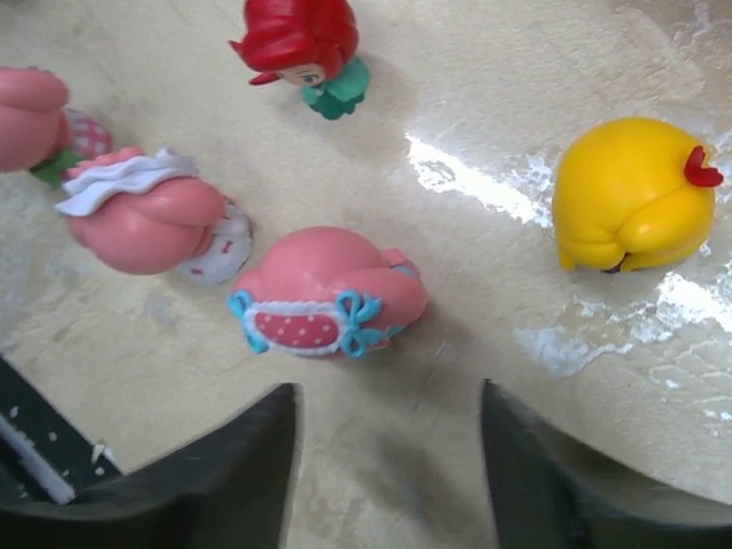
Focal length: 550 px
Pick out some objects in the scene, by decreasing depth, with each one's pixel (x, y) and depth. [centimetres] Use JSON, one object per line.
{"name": "pink hair figurine", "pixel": [137, 212], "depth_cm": 16.8}
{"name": "pink hair figurine", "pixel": [318, 291], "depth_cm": 14.3}
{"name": "yellow hair figurine", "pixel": [631, 194], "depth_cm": 11.5}

